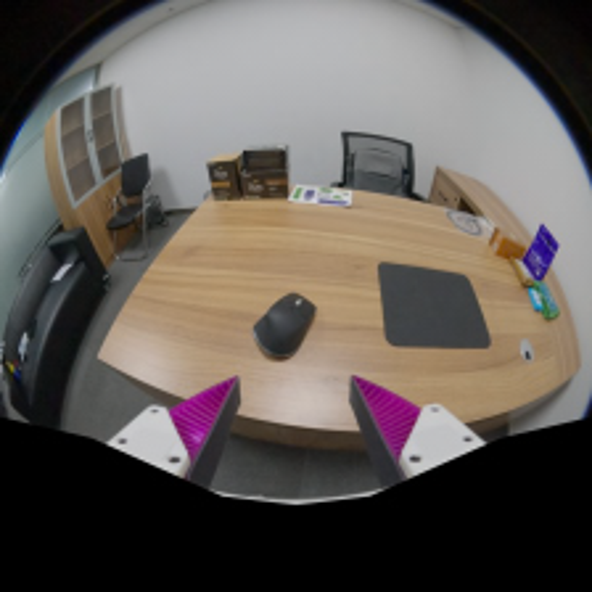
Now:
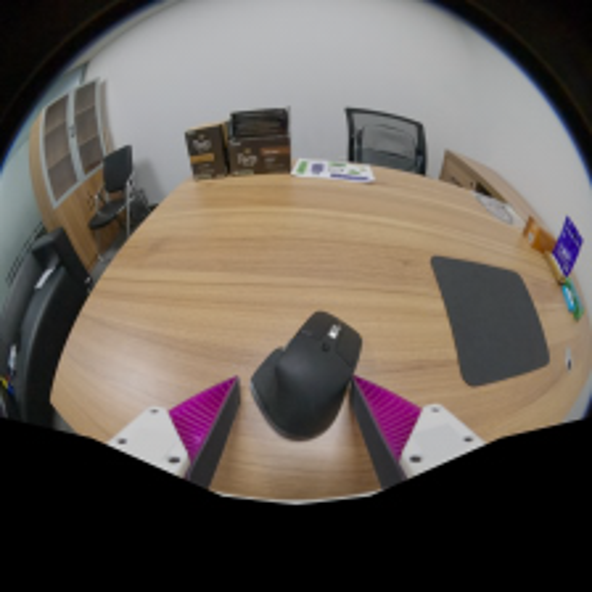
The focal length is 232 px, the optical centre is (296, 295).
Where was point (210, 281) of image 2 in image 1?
[230, 275]
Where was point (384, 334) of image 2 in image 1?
[332, 308]
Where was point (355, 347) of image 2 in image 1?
[310, 310]
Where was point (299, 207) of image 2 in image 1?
[291, 228]
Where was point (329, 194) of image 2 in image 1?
[313, 217]
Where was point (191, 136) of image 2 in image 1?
[212, 166]
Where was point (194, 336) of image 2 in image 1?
[220, 306]
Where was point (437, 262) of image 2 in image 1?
[382, 266]
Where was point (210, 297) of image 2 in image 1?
[230, 284]
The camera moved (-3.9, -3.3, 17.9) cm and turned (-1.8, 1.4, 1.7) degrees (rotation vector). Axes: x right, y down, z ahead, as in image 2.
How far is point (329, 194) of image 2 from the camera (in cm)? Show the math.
Same point in image 1: (313, 217)
Lens distortion: too large to triangulate
Depth by eye ~ 43.2 cm
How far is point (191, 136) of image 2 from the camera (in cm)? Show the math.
Same point in image 1: (212, 166)
Lens distortion: too large to triangulate
Depth by eye ~ 40.8 cm
